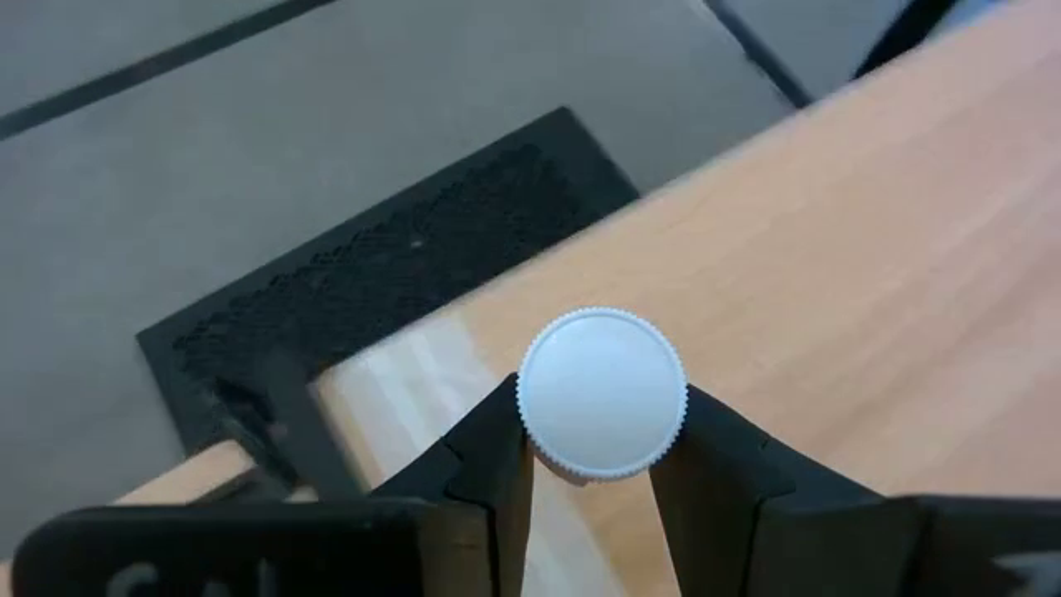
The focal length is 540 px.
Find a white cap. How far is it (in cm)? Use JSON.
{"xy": [602, 395], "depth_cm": 8.4}
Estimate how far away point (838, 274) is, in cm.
18.4
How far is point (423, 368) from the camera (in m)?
0.171
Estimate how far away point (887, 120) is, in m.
0.205
